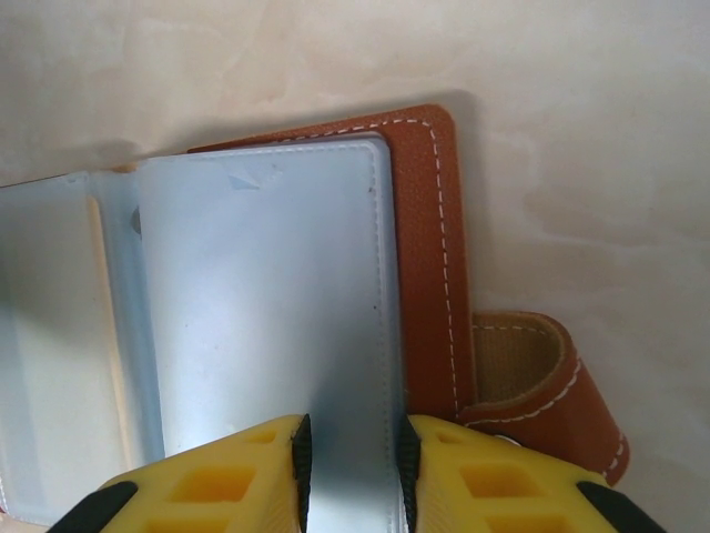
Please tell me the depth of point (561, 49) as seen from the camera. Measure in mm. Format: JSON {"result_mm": 76}
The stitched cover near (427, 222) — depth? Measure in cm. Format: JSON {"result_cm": 8.2}
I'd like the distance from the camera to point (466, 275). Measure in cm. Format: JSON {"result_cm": 8.3}
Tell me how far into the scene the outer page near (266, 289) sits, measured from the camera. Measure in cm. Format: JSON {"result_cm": 9.0}
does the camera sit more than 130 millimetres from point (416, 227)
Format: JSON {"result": false}
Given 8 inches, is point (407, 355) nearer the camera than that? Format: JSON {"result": true}
